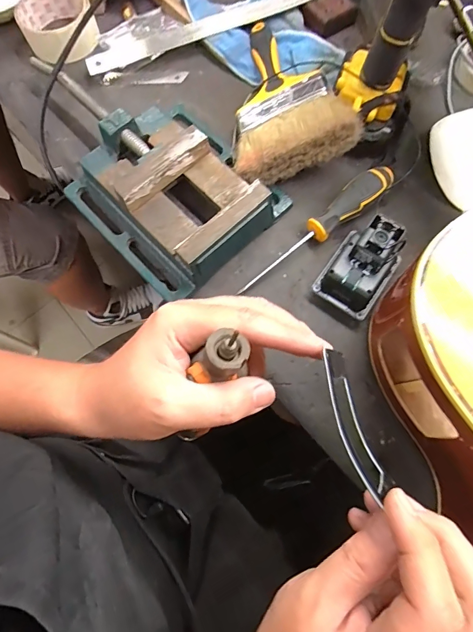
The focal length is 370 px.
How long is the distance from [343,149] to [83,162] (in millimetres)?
263

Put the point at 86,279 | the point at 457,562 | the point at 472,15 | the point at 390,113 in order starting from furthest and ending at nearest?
the point at 86,279
the point at 390,113
the point at 472,15
the point at 457,562

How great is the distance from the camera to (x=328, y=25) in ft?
1.48

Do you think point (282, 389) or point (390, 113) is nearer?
point (282, 389)

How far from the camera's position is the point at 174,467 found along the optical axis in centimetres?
43.0

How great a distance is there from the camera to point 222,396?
0.22 meters

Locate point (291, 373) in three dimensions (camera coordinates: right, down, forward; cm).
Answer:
(5.0, 5.2, 33.8)

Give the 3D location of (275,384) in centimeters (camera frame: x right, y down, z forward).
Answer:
(3.5, 6.1, 33.6)

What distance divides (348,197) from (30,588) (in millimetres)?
365

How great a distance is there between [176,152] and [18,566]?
0.33 metres

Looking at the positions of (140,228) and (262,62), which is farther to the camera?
(262,62)

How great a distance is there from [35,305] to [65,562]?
108.0 centimetres

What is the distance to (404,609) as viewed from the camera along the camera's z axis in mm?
167

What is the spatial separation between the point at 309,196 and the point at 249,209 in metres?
0.09

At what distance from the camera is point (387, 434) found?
0.32 m

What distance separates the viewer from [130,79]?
1.491ft

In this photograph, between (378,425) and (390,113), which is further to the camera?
(390,113)

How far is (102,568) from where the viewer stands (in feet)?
0.81

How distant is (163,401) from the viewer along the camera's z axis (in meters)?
0.22

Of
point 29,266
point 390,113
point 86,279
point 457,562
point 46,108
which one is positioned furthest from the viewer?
point 86,279

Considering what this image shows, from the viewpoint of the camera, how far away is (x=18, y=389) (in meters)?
0.28

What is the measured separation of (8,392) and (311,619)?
24.6 cm

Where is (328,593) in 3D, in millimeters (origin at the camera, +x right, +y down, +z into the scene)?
(49, 147, 198)
